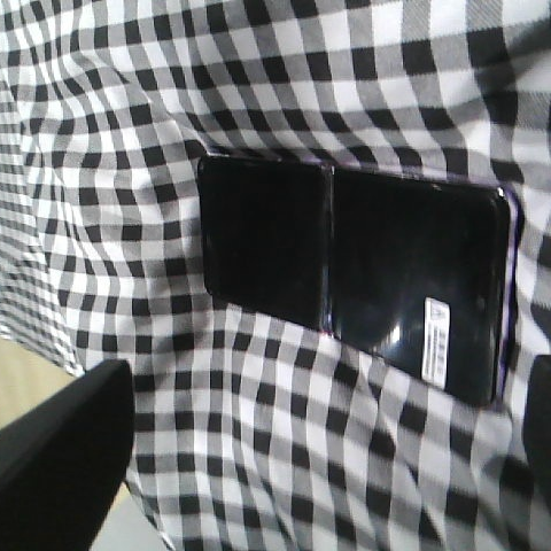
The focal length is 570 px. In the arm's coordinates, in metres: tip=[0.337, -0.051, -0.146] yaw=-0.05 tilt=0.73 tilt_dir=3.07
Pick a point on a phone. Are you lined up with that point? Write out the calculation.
Phone: pixel (355, 277)
Going straight down, the gripper lands at: (517, 284)
Gap right in the picture ≈ -0.069 m
Gap up in the picture ≈ -0.019 m
Picture right, in the arm's axes = (cos(yaw), sin(yaw)) = (cos(-0.05), sin(-0.05)) = (0.999, -0.050)
Picture up, in the arm's axes = (-sin(yaw), cos(yaw)) = (0.050, 0.999)
Move = gap right × picture right + gap up × picture up = -0.069 × (0.999, -0.050) + (-0.019) × (0.050, 0.999) = (-0.070, -0.016) m
New position = tip + move = (0.337, -0.051) + (-0.070, -0.016) = (0.267, -0.067) m
Length of the move = √((-0.070)² + (-0.016)²) = 0.072 m
Lined up (within 0.02 m)? 0.072 ≥ 0.02, so no
